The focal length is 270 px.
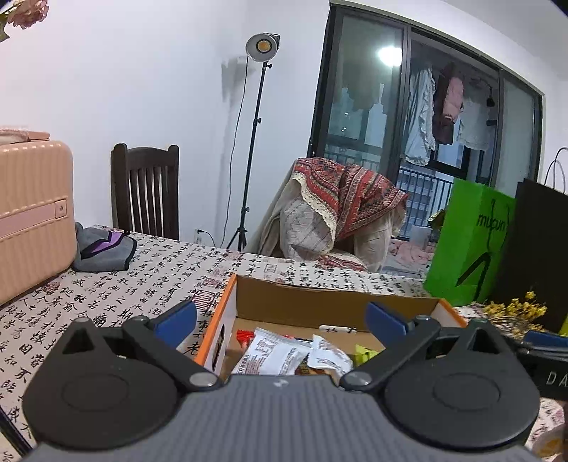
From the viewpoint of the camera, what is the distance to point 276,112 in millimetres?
1615

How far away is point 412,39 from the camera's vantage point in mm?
1632

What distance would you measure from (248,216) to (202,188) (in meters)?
0.370

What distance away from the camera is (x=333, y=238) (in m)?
1.025

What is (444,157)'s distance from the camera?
3245 millimetres

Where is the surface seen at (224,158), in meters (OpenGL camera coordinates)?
(-0.396, 0.539, -1.744)

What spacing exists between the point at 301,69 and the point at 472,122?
2.119 metres

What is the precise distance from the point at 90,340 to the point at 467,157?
4401mm

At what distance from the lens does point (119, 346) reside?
8.0 centimetres

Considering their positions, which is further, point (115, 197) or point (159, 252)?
point (115, 197)

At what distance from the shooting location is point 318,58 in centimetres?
159.2

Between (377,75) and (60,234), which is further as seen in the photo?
(377,75)

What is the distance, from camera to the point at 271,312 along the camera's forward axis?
372mm

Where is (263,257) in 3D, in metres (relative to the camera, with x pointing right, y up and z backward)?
(-0.043, -0.049, -0.615)

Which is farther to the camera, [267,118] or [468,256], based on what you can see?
[267,118]

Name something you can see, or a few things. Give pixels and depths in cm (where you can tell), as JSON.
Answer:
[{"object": "pink suitcase", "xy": [32, 217]}, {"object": "patterned tablecloth", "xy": [153, 281], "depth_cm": 42.6}, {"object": "grey pouch", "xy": [103, 251], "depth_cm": 45.3}]

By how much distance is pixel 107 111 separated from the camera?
0.584 meters

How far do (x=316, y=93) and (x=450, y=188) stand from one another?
286.3 centimetres
